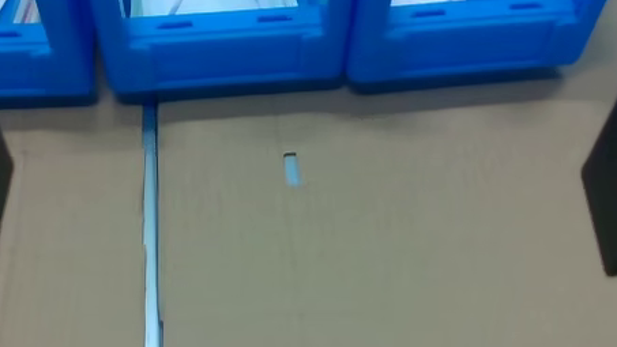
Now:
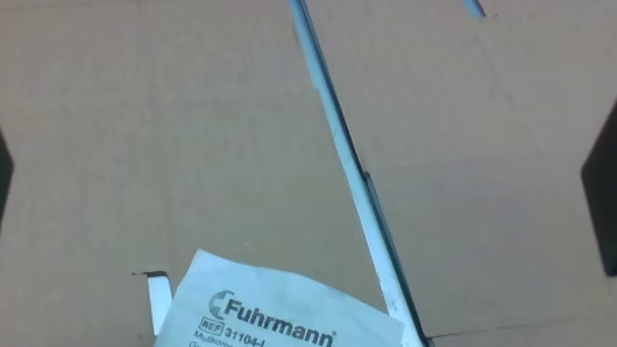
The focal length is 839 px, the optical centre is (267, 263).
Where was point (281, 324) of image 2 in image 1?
out of view
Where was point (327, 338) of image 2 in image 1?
out of view
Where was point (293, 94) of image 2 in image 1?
[124, 249]
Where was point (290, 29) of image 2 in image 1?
[139, 190]
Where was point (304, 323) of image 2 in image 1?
out of view
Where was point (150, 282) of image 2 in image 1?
out of view
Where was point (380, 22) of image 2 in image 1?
[213, 186]
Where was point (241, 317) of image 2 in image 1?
out of view
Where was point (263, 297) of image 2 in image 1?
out of view
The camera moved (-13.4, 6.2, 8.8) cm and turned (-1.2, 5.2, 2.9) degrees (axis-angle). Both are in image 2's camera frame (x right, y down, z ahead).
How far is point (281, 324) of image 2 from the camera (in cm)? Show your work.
In image 1: out of view, so can't triangulate
Estimated depth ≈ 26.3 cm
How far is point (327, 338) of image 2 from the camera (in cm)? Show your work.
In image 1: out of view, so can't triangulate
Estimated depth ≈ 26.1 cm
